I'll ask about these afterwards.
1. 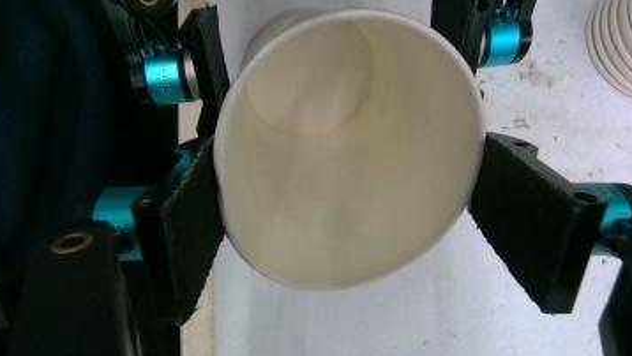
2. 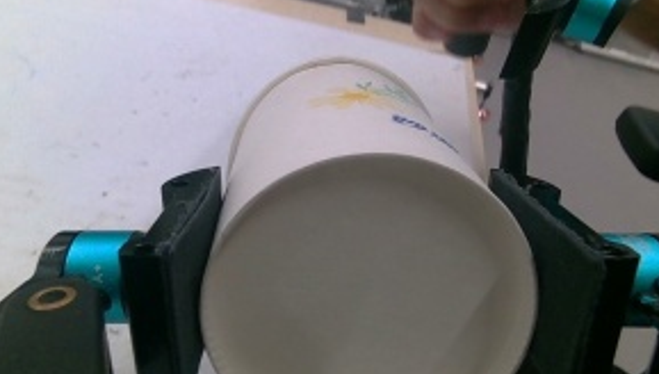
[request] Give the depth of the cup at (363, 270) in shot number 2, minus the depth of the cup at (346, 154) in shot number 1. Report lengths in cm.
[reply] -5.9 cm.
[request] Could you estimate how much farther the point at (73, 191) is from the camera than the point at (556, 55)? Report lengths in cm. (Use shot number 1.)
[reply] Approx. 3.8 cm.
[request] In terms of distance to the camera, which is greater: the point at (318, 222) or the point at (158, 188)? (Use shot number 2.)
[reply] The point at (158, 188).
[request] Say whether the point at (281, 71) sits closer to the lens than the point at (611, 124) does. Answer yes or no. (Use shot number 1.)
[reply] Yes.
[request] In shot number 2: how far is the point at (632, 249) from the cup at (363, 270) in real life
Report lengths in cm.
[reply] Approx. 4.4 cm.
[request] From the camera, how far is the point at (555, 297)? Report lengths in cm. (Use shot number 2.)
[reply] Approx. 8.2 cm.
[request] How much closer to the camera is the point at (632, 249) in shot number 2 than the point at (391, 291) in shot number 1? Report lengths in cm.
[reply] 10.1 cm.
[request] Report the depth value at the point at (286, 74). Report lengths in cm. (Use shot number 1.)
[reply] Approx. 14.1 cm.
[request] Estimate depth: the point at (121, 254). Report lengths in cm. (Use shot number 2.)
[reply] Approx. 7.1 cm.
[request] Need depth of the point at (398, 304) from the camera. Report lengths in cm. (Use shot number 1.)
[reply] Approx. 18.2 cm.
